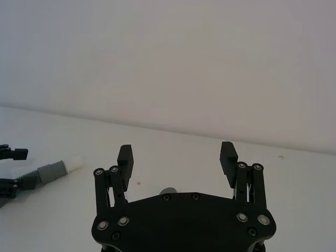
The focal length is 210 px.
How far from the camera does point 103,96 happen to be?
48.1 cm

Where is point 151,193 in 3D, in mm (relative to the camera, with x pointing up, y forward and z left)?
(-107, 328, 28)

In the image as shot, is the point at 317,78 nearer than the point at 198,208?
No

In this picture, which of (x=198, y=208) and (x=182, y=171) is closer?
(x=198, y=208)

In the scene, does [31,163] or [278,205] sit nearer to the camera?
[278,205]

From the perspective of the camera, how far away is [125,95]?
1.519ft

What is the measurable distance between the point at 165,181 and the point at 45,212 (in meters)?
0.183

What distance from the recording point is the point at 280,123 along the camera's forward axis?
1.309ft

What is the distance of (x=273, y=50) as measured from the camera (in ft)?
1.117

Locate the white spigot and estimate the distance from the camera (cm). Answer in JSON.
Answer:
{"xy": [75, 162], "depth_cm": 35.1}

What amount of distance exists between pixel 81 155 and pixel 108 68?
18.8cm

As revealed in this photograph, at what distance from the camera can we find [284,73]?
355 mm

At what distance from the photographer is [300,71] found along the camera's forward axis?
347mm

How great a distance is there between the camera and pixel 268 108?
1.285 ft

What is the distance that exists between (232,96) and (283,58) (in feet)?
0.345

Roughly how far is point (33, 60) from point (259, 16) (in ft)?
1.575

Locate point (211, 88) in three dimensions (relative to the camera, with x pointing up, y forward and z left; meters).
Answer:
(0.074, 0.401, -0.083)

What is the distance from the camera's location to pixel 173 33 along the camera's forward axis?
366 millimetres
